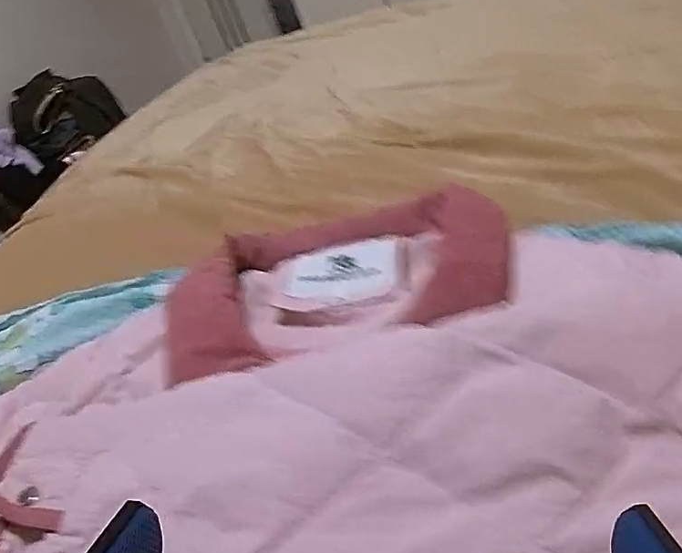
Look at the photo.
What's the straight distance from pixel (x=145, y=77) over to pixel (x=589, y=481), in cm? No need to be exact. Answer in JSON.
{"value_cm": 317}
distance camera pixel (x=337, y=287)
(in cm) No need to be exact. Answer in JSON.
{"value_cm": 36}
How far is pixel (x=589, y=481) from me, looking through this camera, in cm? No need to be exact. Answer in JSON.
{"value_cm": 18}
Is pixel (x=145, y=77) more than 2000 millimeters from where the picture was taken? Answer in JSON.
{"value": true}
